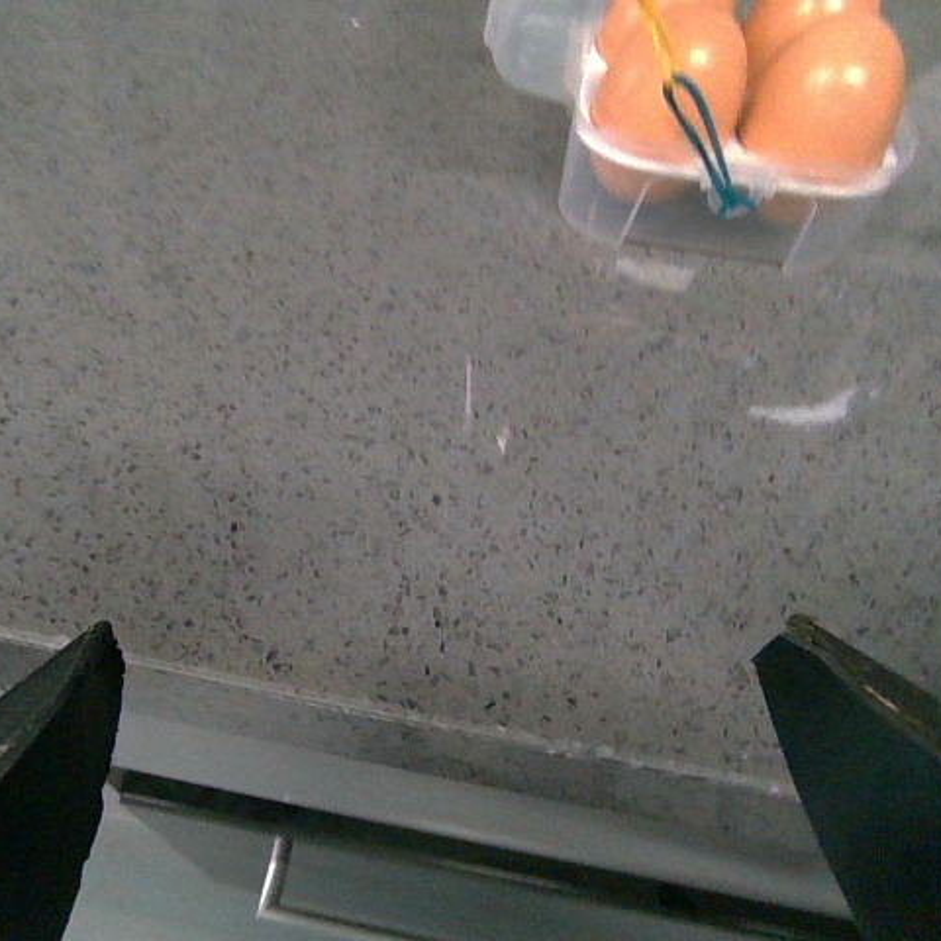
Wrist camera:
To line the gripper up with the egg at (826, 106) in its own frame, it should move 12 cm right and 5 cm up.
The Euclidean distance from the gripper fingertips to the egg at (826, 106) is 21 cm.
